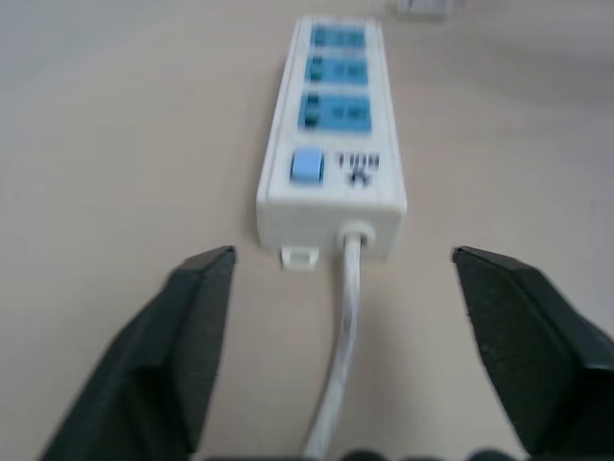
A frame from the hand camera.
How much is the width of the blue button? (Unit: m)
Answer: 0.012 m
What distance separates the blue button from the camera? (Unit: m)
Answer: 0.144 m
